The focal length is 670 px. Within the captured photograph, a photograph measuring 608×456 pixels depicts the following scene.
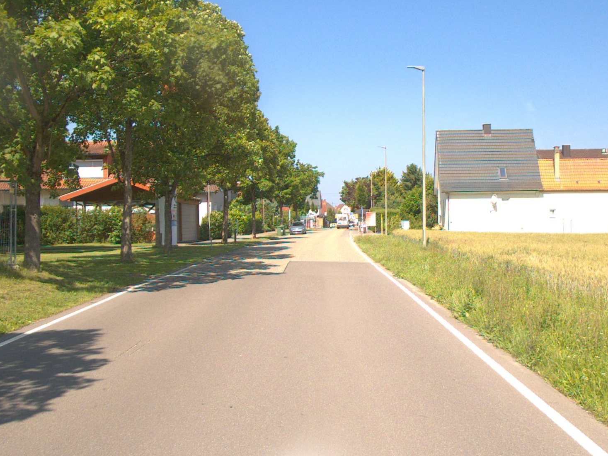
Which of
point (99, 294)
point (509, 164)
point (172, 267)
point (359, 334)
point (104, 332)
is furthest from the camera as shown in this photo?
point (509, 164)

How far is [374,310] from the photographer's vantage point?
11223 mm

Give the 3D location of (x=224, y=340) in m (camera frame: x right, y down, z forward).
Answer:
(-1.02, 1.38, 8.73)

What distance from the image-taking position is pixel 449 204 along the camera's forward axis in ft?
205

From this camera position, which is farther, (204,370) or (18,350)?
(18,350)

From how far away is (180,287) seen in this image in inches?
616

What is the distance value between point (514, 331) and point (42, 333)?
660cm

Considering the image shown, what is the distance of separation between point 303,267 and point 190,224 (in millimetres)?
30883

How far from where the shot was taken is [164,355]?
796 centimetres

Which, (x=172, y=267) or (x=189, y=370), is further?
(x=172, y=267)

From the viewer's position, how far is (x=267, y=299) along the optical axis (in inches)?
508

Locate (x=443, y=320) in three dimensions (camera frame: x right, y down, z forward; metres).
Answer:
(2.13, 1.35, 10.13)

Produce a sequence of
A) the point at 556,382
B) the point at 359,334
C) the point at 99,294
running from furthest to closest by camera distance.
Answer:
the point at 99,294
the point at 359,334
the point at 556,382

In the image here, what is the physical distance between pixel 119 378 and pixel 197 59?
12.2 meters

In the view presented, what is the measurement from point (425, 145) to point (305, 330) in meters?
22.1

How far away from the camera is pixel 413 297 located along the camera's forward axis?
13164mm

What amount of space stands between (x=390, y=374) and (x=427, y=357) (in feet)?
2.80

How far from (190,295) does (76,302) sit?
7.20 feet

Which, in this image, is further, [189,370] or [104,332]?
[104,332]

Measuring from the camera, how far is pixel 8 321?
1090cm

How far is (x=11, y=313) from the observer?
11.5m

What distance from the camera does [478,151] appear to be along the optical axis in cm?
6443

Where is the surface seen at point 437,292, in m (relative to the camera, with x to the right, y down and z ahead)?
(2.66, 1.23, 13.18)
